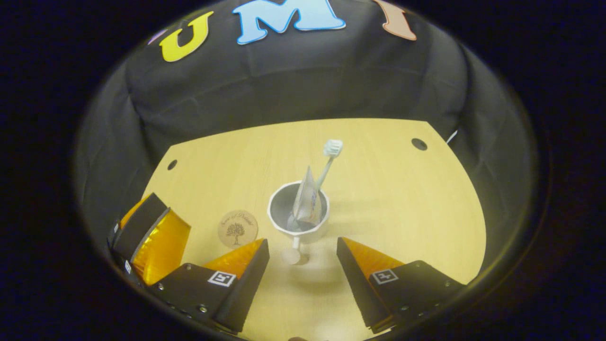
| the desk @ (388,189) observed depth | 274 millimeters |
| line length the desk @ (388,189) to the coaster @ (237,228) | 308 millimeters |
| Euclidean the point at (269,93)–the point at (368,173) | 413 millimeters |
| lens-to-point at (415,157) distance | 317 millimeters |
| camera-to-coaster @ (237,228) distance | 248 millimeters |
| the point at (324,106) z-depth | 471 millimeters |
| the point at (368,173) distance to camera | 305 millimeters |
